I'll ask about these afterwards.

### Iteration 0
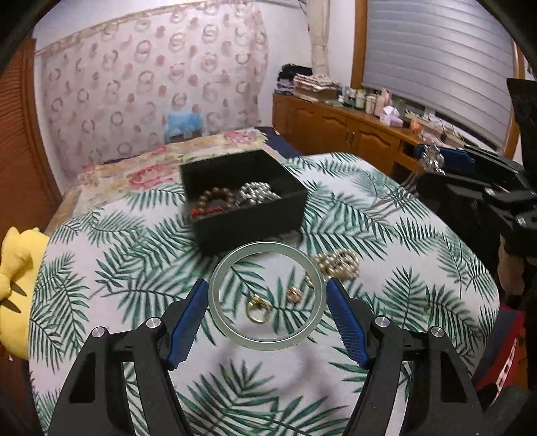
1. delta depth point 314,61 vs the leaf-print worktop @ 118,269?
1.347 meters
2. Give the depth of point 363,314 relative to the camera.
0.080 meters
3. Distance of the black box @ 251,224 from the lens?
0.215 meters
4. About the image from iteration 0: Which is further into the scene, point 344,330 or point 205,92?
point 205,92
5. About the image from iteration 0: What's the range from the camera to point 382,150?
1.110 meters

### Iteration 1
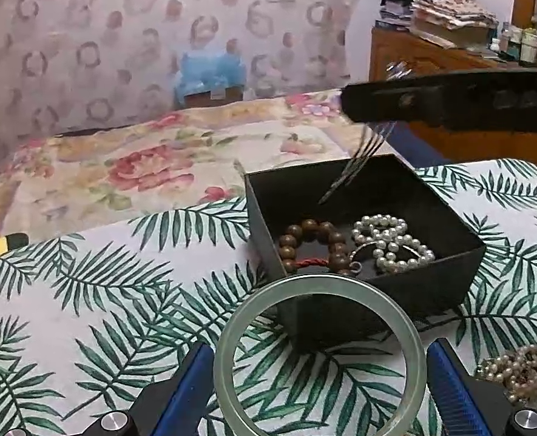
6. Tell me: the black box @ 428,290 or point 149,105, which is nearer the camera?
the black box @ 428,290
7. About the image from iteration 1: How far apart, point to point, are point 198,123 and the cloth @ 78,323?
1.130 meters
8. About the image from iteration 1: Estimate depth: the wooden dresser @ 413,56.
1.743 meters
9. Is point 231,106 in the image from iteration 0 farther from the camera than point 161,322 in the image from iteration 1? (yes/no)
yes
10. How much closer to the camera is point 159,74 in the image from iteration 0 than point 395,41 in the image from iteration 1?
0.578 meters
